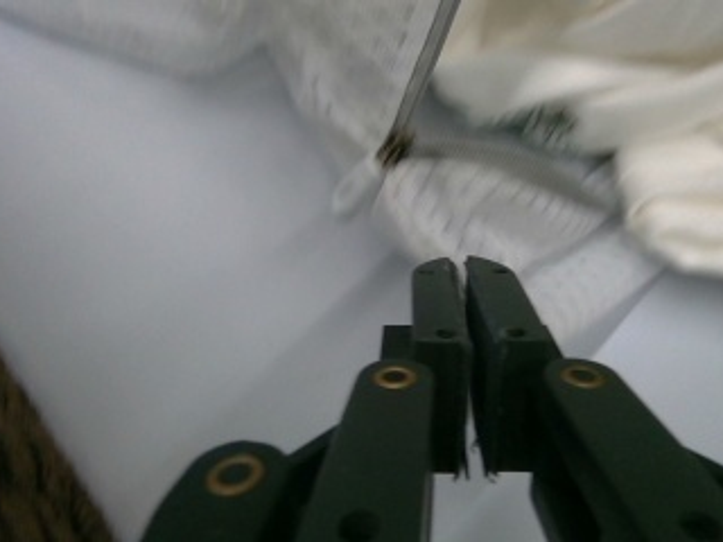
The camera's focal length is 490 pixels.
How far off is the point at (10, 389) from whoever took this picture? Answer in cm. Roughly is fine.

14 cm

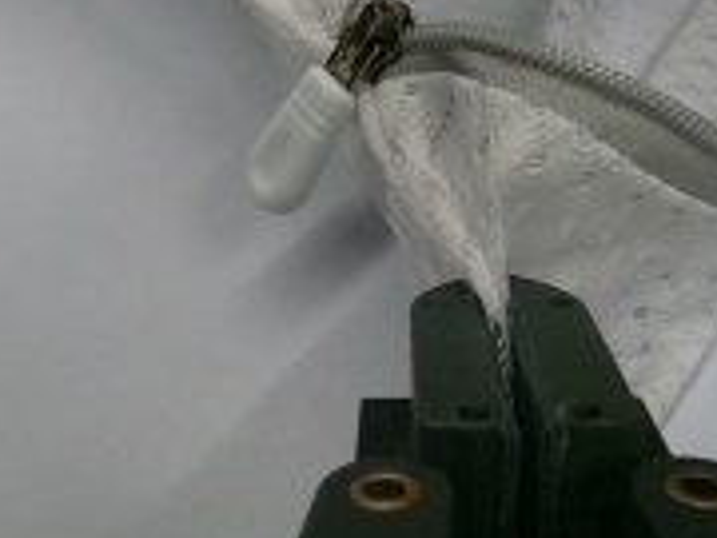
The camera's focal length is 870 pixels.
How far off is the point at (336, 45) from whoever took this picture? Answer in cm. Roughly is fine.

12 cm

